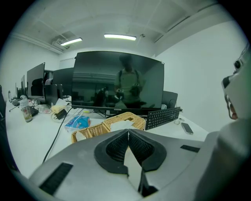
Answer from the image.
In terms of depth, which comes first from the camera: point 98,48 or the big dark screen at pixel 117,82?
The big dark screen at pixel 117,82.
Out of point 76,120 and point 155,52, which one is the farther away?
Point 155,52.
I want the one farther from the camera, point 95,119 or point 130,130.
Point 95,119.
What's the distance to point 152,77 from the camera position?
0.354 m.
